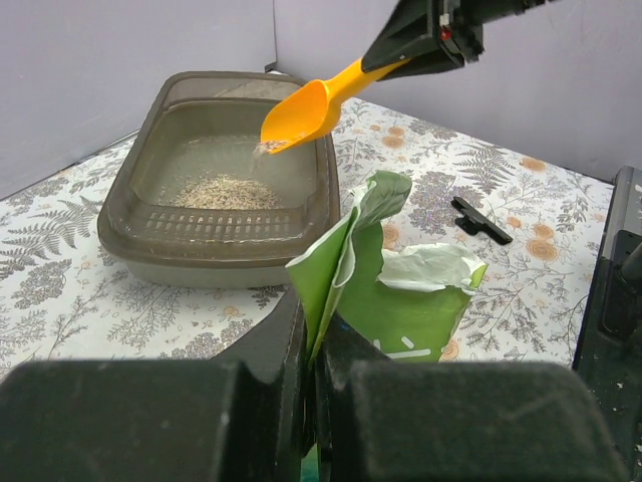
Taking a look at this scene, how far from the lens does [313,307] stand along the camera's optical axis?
3.60 inches

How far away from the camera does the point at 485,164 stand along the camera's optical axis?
2.154ft

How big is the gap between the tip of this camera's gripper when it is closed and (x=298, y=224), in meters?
0.264

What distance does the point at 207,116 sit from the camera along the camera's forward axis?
25.33 inches

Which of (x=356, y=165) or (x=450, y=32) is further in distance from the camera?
(x=356, y=165)

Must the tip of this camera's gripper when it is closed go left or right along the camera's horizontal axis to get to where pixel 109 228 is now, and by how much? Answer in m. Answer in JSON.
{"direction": "left", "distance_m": 0.202}

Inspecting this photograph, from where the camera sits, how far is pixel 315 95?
17.01 inches

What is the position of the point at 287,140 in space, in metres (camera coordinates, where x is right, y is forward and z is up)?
(-0.030, 0.466, 0.124)

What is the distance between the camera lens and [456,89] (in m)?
0.734

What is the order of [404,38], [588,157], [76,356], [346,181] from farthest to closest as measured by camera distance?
[588,157] > [346,181] > [76,356] > [404,38]

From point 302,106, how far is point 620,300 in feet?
1.414

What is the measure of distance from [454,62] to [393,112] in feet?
1.382

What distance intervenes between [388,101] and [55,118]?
60.8cm

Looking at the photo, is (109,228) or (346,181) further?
(346,181)

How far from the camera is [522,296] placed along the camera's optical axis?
0.456 metres

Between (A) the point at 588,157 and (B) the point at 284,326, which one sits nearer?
(B) the point at 284,326

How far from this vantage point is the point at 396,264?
21.5 cm

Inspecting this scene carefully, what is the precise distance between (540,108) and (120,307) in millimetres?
718

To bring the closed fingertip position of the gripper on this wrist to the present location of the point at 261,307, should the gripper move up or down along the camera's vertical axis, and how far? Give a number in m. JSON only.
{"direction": "down", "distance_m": 0.051}

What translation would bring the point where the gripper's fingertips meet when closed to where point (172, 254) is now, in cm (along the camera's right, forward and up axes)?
(-13.7, 23.5, 0.8)

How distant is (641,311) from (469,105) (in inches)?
18.01

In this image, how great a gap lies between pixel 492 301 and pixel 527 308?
3.9cm

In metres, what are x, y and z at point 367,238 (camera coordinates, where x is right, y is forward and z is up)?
(0.026, 0.189, 0.003)

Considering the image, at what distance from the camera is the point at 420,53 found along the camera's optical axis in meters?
0.345

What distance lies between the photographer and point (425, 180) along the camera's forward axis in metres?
0.615

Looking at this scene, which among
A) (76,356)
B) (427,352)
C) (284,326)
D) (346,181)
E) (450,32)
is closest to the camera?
(284,326)

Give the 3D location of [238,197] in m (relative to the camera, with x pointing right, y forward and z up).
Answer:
(-0.104, 0.549, 0.066)
